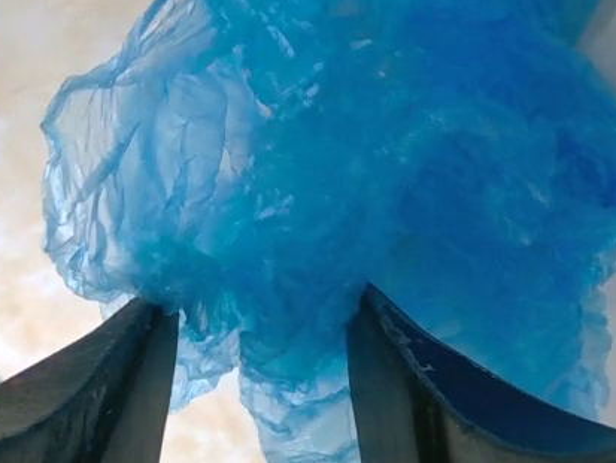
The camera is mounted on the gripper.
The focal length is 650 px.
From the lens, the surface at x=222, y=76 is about 0.142 metres away.
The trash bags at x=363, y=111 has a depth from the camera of 0.142 metres.
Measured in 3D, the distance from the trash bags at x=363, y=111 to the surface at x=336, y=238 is 0.029 metres.
